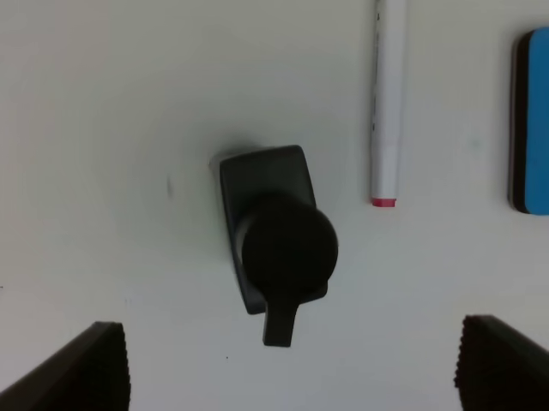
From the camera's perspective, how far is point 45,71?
0.298 meters

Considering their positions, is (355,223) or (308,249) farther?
(355,223)

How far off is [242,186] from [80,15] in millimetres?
160

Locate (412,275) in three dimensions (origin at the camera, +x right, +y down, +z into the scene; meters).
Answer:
(0.092, 0.046, 0.346)

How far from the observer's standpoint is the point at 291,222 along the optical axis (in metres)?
0.185

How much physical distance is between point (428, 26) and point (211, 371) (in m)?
0.256

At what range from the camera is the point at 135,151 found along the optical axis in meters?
0.310

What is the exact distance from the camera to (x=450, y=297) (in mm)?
352

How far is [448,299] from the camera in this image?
1.153 feet

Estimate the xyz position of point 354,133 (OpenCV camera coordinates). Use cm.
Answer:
(5.1, -4.5, 32.9)

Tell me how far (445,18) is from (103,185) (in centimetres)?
23.4

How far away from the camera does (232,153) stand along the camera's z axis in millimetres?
319

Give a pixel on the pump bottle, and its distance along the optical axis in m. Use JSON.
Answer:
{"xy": [274, 232], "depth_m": 0.184}

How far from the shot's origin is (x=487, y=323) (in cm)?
10.4

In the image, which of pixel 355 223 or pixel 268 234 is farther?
pixel 355 223

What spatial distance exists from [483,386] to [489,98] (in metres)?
0.276

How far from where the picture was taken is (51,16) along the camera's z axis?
0.295 metres
